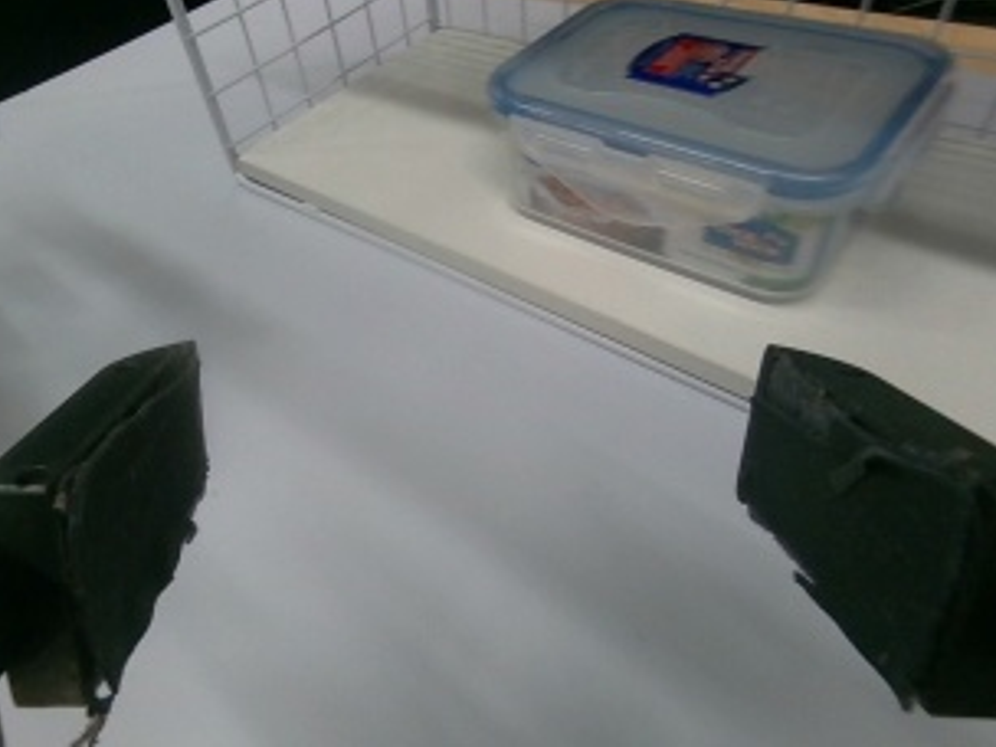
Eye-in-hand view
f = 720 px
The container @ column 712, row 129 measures 0.118 meters across.
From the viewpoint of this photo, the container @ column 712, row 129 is 0.202 meters away.
